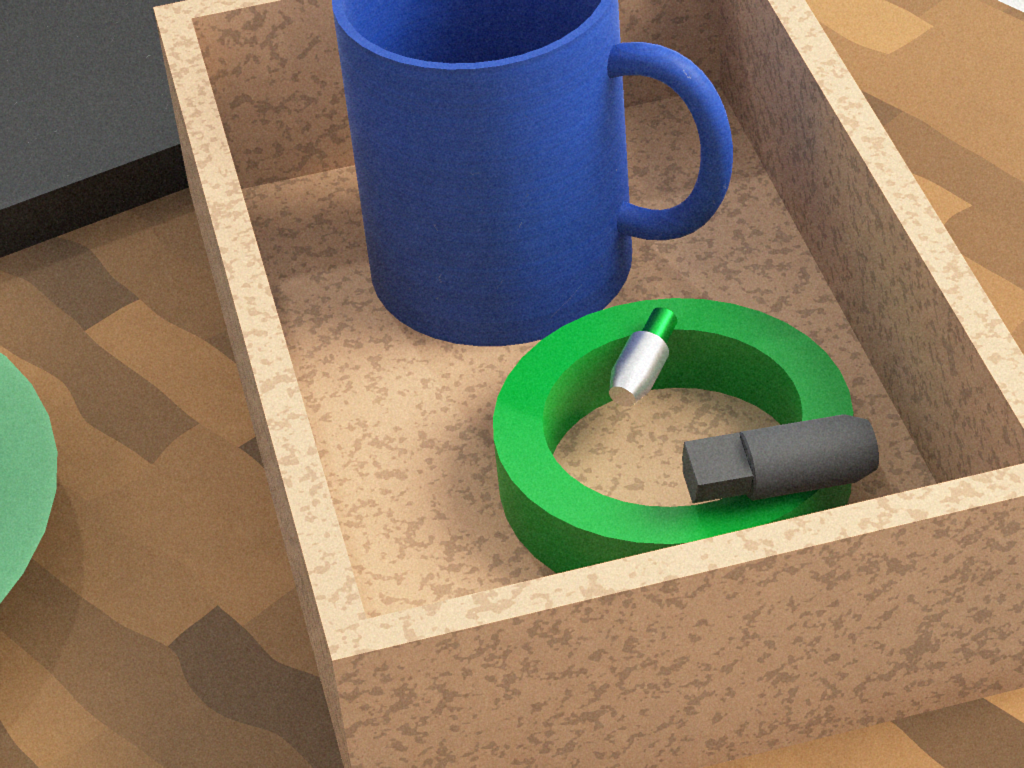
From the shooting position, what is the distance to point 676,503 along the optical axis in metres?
0.78

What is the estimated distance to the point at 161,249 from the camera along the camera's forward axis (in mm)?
890

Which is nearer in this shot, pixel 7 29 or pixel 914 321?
pixel 914 321

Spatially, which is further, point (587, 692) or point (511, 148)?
point (511, 148)

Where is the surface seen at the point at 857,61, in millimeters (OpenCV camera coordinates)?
(123, -115, 940)

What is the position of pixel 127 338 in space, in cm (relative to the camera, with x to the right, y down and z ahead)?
(-12.5, -1.5, 85.7)

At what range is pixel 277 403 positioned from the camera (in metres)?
0.71

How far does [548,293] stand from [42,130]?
222 mm

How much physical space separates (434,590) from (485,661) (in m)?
0.10

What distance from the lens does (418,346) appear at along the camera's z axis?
83.8 cm

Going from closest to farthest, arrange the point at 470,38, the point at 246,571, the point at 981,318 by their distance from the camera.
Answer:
the point at 981,318, the point at 246,571, the point at 470,38

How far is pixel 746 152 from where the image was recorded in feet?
2.95

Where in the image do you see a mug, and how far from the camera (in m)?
(507, 159), 0.787 m

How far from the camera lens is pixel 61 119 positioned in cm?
94.4

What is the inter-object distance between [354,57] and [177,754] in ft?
0.70

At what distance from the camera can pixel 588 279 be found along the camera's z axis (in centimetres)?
83.2

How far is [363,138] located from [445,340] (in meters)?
0.07

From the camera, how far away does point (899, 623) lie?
27.11 inches
